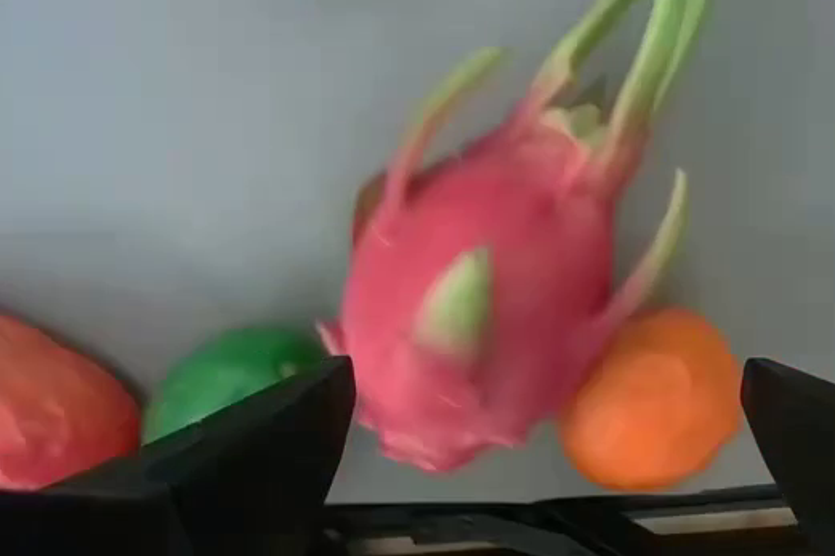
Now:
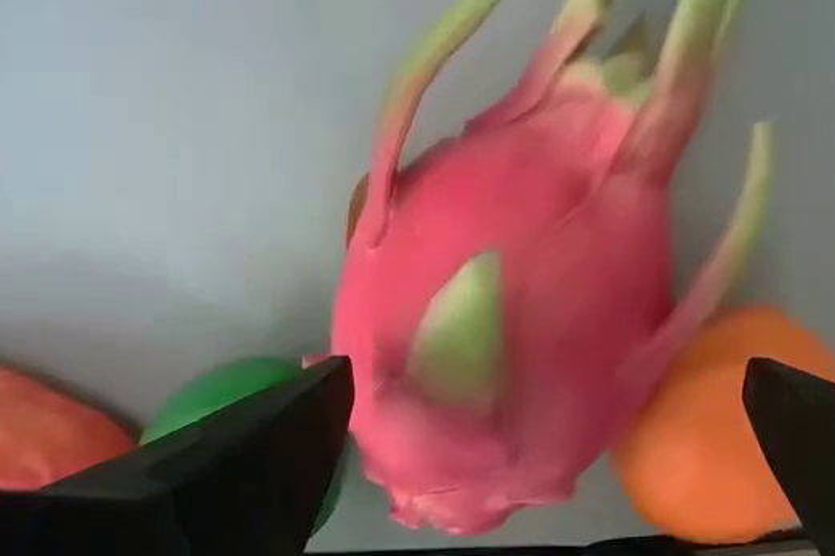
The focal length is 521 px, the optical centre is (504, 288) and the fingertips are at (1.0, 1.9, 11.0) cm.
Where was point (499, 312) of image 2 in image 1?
[486, 294]
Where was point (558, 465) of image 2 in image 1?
[518, 413]
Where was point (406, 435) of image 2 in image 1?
[401, 385]
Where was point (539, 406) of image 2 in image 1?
[510, 366]
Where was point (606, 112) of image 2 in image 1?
[570, 149]
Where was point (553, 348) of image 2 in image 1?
[524, 323]
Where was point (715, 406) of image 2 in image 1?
[641, 379]
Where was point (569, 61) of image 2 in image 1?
[546, 107]
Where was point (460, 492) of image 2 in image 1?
[438, 431]
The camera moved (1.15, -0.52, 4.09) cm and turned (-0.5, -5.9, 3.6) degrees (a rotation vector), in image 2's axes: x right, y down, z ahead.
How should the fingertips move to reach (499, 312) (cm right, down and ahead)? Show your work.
In image 1: (486, 294)
Lens distortion: small
Corrected for the turn = (486, 294) rotated by (0.5, 5.9, -3.6) degrees = (540, 289)
Shift in x = 540 − 499 = 41 px
Pixels from centre = 540 − 504 = 36 px
Depth = (focal length × move right − pixels from centre × move ahead) ÷ shift = (521 × 1.15 − 36 × 4.09) ÷ 41 = (599.15 − 147.24) ÷ 41 = 451.91 ÷ 41 = 11.0 cm
Right of the camera = (x − centre x) × depth ÷ focal length = (499 − 504) × 11.0 ÷ 521 = -0.1 cm
Down from the camera = (y − centre y) × depth ÷ focal length = (312 − 288) × 11.0 ÷ 521 = 0.5 cm
From the fingertips = (right, down, depth) − fingertips = (-0.1, 0.5, 11.0) − (1.0, 1.9, 11.0) = (-1.1, -1.4, 0.0) cm
Would closing now pinch that exact spot? maybe
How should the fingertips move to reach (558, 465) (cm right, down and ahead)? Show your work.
In image 1: (518, 413)
Lens distortion: small
Corrected for the turn = (518, 413) rotated by (0.5, 5.9, -3.6) degrees = (580, 406)
Shift in y = 406 − 465 = -59 px
Pixels from centre = 406 − 288 = 118 px
Depth = (focal length × move down − pixels from centre × move ahead) ÷ shift = (521 × (-0.52) − 118 × 4.09) ÷ (-59) = (-270.92 − 482.62) ÷ (-59) = -753.54 ÷ (-59) = 12.8 cm
Right of the camera = (x − centre x) × depth ÷ focal length = (558 − 504) × 12.8 ÷ 521 = 1.3 cm
Down from the camera = (y − centre y) × depth ÷ focal length = (465 − 288) × 12.8 ÷ 521 = 4.3 cm
From the fingertips = (right, down, depth) − fingertips = (1.3, 4.3, 12.8) − (1.0, 1.9, 11.0) = (0.3, 2.4, 1.8) cm
Would closing now pinch that exact spot? no
